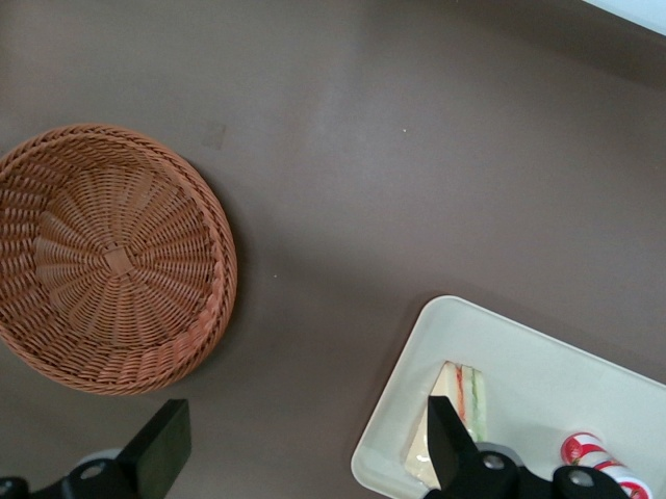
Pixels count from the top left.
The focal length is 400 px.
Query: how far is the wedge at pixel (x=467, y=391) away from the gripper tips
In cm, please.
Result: 38.5
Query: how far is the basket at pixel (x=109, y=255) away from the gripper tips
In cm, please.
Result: 40.7
